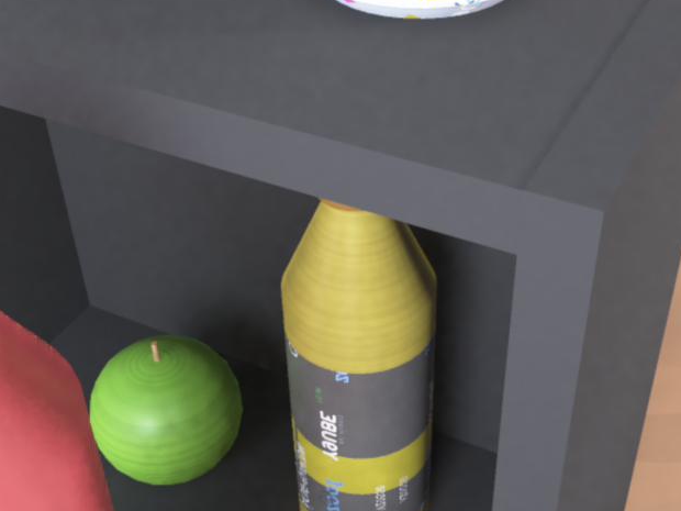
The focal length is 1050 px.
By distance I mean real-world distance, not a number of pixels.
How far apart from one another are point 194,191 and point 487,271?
14.9 centimetres

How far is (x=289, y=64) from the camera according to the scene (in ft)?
0.873

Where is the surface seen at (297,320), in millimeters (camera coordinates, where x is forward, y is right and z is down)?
(392, -16, 24)

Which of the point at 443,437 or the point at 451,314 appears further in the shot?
the point at 443,437

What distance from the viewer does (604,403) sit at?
0.305 metres

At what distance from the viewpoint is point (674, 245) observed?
36.0cm

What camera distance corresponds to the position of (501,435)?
0.268 m

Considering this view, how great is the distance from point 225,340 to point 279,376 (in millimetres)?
35

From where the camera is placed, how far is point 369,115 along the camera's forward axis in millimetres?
246

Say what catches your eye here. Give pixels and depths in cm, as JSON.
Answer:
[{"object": "bottle", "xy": [360, 366], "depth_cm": 39.1}]

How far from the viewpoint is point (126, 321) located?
0.591 m

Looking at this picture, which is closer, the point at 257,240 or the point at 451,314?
the point at 451,314

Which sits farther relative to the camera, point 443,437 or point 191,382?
point 443,437

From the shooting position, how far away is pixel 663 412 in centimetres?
54.9

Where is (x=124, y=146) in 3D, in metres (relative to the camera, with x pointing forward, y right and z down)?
(0.509, -0.104, -0.052)

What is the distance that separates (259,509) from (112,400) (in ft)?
0.280

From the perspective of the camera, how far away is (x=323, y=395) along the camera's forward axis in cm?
40.6

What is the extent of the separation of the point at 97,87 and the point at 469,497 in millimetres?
298
